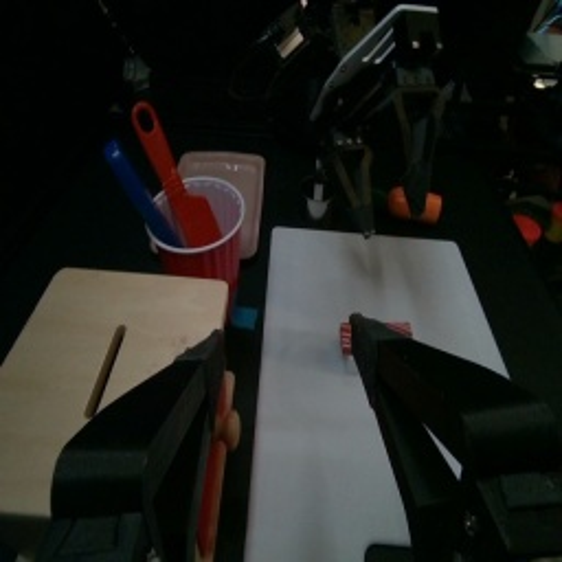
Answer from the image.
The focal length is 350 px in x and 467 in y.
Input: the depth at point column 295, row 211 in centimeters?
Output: 54.8 centimeters.
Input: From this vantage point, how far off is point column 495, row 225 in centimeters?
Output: 54.2 centimeters.
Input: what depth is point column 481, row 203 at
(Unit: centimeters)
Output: 57.8 centimeters.
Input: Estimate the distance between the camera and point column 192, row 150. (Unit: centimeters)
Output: 66.8 centimeters.
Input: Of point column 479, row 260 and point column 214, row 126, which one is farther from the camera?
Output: Point column 214, row 126.
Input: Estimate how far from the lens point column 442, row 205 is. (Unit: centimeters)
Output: 57.0 centimeters.
